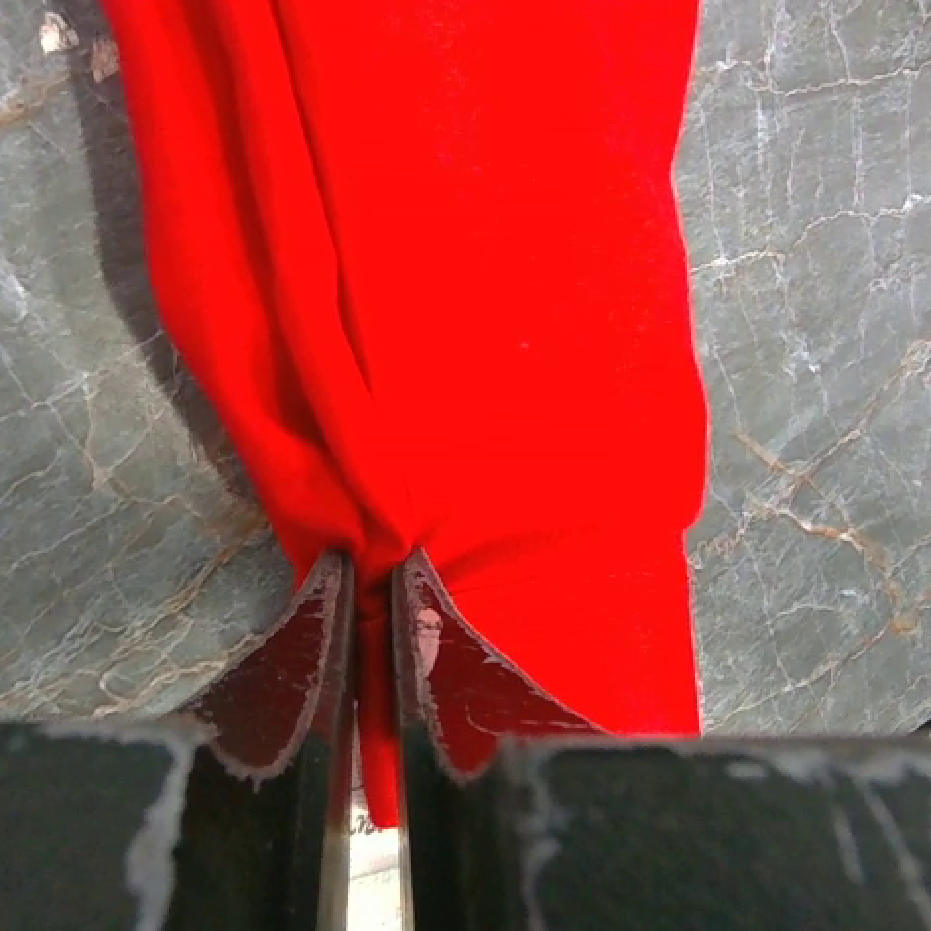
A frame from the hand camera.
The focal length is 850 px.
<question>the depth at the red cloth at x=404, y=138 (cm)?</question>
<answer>12.8 centimetres.</answer>
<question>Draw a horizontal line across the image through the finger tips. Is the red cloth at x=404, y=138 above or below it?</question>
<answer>Above.</answer>
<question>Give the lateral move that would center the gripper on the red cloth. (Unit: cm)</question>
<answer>Right by 0.5 centimetres.</answer>
